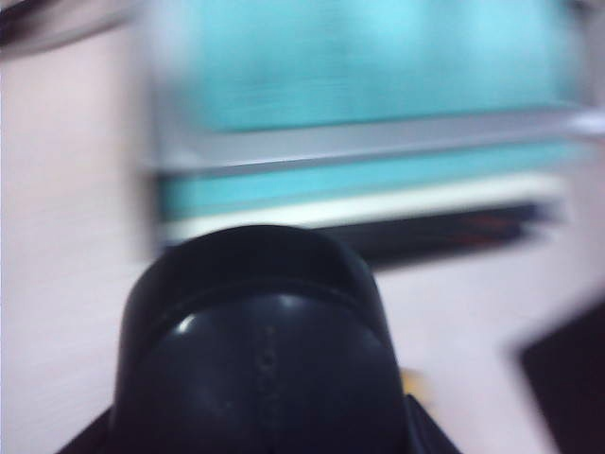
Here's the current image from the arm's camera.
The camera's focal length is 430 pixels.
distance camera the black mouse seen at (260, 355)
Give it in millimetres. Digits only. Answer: 74
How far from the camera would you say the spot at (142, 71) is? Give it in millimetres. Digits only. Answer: 303
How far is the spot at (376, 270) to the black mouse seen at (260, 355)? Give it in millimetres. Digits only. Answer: 251
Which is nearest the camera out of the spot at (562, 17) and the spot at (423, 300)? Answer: spot at (562, 17)
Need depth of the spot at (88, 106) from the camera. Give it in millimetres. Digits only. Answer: 289
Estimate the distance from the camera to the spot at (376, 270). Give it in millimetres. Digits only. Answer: 318
